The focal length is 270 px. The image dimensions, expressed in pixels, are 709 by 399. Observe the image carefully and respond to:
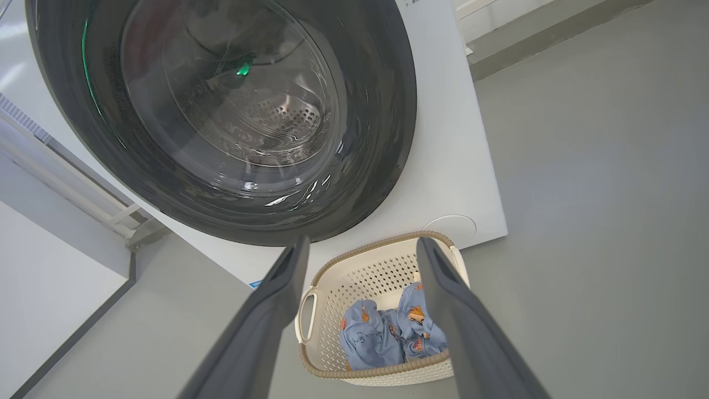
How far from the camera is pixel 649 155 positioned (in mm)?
497

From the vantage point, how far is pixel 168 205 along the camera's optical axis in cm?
44.1

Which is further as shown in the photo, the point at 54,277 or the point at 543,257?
the point at 54,277

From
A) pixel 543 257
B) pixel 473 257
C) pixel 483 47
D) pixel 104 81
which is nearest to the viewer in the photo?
pixel 104 81

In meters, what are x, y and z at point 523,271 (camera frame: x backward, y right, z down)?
(-0.471, 0.291, 0.124)

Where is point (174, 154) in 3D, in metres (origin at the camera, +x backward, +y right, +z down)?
(-0.421, -0.279, -0.069)

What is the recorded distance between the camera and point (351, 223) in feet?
1.46

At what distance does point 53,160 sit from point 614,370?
1.95 metres

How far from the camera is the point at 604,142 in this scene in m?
0.57

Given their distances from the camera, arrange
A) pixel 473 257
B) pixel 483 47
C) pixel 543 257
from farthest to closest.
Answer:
pixel 483 47 → pixel 473 257 → pixel 543 257

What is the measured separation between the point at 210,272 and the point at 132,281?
635 mm

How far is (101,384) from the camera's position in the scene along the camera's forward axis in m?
0.85

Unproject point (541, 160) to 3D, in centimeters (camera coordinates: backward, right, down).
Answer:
(-62.2, 42.9, -8.8)

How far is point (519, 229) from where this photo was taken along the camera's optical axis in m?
0.53

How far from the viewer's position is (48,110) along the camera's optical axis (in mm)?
370

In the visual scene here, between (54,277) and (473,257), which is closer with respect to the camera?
(473,257)

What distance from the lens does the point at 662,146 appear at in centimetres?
49.7

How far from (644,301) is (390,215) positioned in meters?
0.37

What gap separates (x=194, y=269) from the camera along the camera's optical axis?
1.07 meters

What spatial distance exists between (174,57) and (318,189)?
10.13 inches

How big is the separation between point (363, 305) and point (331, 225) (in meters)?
0.14

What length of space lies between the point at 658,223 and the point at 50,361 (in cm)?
212.8

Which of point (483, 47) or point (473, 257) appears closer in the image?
point (473, 257)
